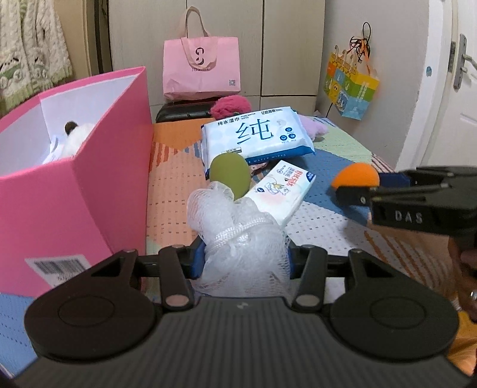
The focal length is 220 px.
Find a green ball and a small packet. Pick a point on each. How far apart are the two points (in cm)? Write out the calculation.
Green ball: at (229, 169), depth ≈ 20.5 cm
Small packet: at (262, 136), depth ≈ 24.3 cm
Difference in the image plane ≈ 5.2 cm
Depth difference = 24.3 - 20.5 = 3.8 cm
Total distance = sqrt(difference in the image plane^2 + depth difference^2) = sqrt(5.2^2 + 3.8^2) = 6.4 cm
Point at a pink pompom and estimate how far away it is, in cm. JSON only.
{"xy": [227, 106], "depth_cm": 29.1}
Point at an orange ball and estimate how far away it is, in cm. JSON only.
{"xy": [358, 174], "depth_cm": 19.9}
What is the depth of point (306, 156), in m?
0.29
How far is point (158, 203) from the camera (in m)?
0.21
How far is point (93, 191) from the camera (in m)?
0.08
